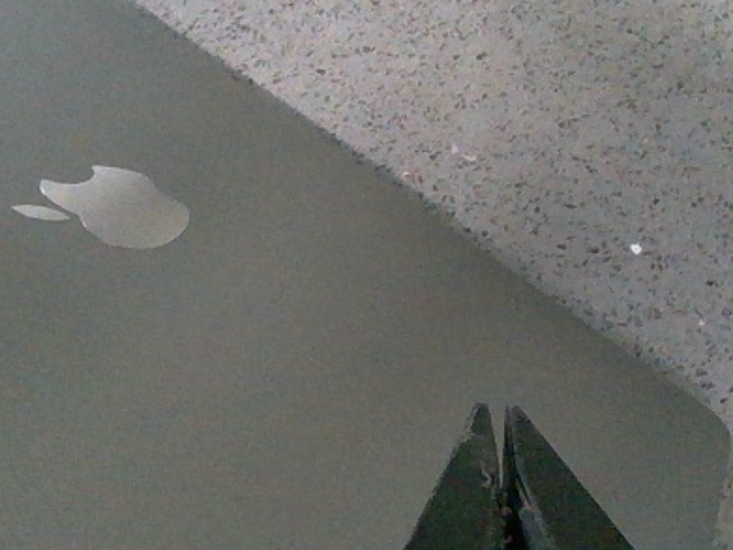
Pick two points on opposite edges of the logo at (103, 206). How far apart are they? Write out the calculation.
Actual size ≈ 2.6 cm
Edge pixels: (94, 235), (116, 167)
Apparent size = √((116 - 94)² + (235 - 167)²) = 71 px
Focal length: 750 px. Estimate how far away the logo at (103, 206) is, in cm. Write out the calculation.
Distance = focal length · actual size / apparent size = 750 · 2.6 / 71 = 27.5 cm
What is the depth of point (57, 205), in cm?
25.6
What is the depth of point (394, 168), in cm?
27.1
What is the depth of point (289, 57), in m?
0.290
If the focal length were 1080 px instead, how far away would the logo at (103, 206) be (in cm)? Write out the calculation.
Distance = focal length · actual size / apparent size = 1080 · 2.6 / 71 = 39.5 cm
